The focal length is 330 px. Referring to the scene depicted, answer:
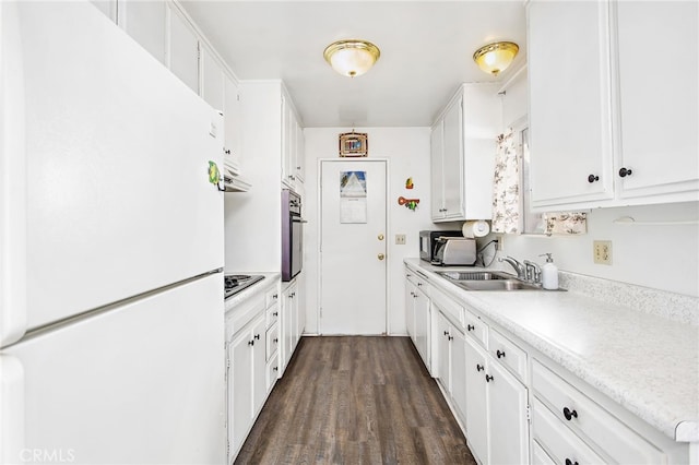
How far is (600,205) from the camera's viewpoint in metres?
1.22

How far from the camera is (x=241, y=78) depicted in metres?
2.60

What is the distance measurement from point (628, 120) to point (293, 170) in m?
2.53

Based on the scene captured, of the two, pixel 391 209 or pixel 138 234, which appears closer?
pixel 138 234

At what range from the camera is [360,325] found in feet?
12.7

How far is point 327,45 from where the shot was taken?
2131 millimetres

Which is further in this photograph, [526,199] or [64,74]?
[526,199]

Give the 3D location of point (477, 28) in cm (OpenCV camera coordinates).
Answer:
(76, -121, 197)

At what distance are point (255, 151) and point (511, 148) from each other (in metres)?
1.99

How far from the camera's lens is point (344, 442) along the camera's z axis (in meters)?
1.90

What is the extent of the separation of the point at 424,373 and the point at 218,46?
9.53 ft

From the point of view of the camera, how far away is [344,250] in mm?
3902

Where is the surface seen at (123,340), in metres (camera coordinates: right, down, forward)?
(-0.44, 0.21, 0.64)

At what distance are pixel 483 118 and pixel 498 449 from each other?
7.56 feet

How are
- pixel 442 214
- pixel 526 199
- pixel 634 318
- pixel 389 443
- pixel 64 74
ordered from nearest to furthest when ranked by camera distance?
pixel 64 74 → pixel 634 318 → pixel 389 443 → pixel 526 199 → pixel 442 214

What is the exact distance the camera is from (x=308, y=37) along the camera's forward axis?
205 cm

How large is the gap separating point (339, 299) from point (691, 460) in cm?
337

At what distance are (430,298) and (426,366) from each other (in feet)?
2.22

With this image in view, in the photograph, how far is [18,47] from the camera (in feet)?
1.42

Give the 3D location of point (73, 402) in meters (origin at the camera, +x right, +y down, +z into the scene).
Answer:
(-0.44, 0.27, 0.53)

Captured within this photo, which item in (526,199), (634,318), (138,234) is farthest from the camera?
(526,199)

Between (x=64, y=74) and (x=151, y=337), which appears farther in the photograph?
(x=151, y=337)

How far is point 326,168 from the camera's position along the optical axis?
3.91 meters
